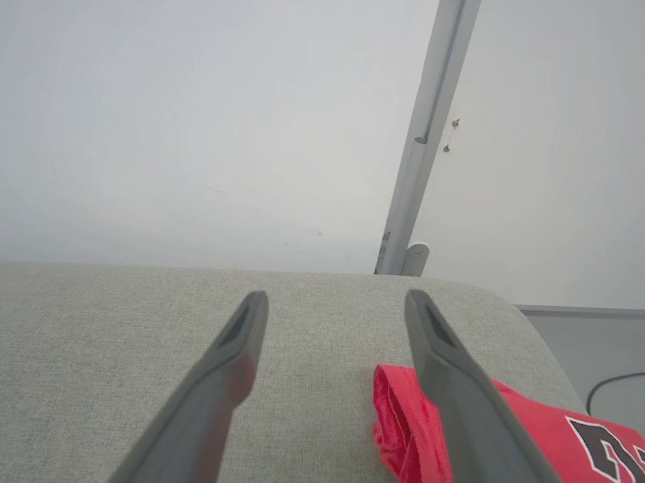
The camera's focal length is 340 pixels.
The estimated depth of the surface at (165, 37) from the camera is 369 mm.
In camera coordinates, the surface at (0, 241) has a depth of 481 mm.
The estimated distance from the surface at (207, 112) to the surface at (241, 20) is 113 mm.
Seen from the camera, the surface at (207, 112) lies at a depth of 422 mm.
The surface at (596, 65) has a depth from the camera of 519 mm.
